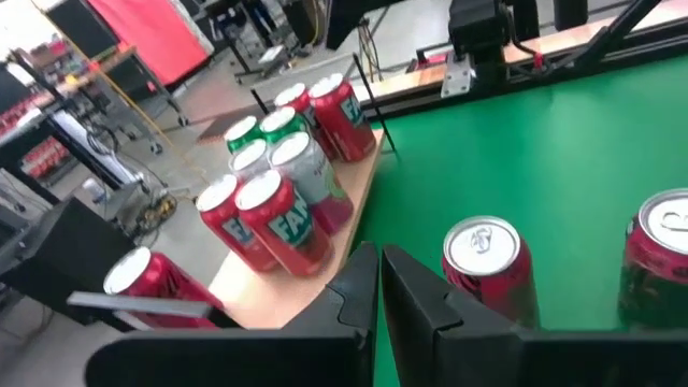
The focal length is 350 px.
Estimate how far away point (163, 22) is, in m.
4.782
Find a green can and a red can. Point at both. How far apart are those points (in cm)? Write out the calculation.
Green can: at (244, 132), depth: about 48.9 cm
Red can: at (335, 103), depth: about 47.5 cm
Offset across the image: about 13.4 cm
Depth offset = 48.9 - 47.5 = 1.4 cm
Distance = sqrt(offset across the image^2 + depth offset^2) = sqrt(13.4^2 + 1.4^2) = 13.5 cm
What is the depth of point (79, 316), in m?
2.051
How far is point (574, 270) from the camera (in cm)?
33.7
